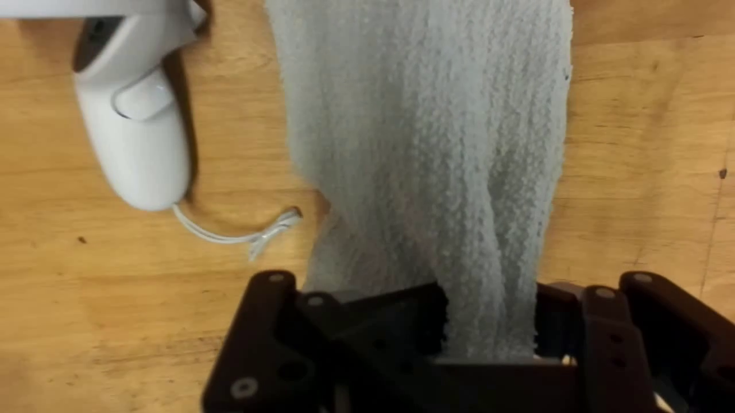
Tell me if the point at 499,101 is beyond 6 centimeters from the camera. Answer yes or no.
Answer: Yes.
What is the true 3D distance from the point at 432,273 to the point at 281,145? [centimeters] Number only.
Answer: 13.8
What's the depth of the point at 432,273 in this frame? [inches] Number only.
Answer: 5.2
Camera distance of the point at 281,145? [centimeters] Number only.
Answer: 23.7
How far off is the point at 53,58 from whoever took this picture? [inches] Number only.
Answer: 8.5
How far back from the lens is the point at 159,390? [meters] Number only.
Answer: 0.287
